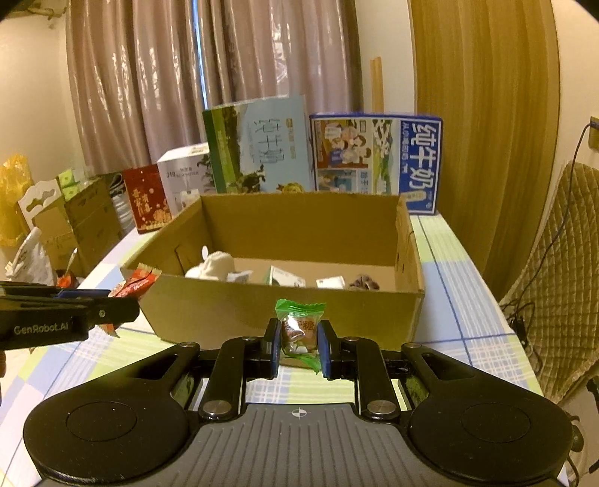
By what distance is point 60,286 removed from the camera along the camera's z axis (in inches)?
33.76

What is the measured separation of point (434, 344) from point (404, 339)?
103mm

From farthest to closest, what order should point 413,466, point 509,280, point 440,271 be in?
1. point 509,280
2. point 440,271
3. point 413,466

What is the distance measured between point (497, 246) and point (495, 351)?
0.615 metres

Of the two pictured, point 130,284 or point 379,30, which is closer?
point 130,284

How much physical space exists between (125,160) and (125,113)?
0.335 m

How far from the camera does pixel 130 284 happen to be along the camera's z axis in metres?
0.192

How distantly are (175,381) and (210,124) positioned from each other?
54.7 cm

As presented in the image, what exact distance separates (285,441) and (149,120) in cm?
174.5

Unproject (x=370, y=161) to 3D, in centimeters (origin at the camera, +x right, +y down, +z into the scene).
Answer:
(15.2, -20.6, 55.6)

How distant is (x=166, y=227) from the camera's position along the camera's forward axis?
37.7 centimetres

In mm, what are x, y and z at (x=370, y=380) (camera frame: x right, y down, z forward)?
(19, 32, 69)

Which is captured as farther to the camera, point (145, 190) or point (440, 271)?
point (145, 190)

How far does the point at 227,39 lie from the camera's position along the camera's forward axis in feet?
3.582

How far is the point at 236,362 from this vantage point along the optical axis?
3.04 inches

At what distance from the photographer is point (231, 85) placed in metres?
1.236

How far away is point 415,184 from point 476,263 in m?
0.430

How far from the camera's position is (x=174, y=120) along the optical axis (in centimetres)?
135.4

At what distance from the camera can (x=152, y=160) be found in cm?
145.1

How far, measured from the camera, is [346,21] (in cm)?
100.4

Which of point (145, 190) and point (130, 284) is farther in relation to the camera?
point (145, 190)

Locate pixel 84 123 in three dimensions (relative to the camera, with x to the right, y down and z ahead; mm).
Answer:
(-1465, -930, 1323)

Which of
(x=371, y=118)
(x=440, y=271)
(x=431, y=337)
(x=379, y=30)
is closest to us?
(x=431, y=337)
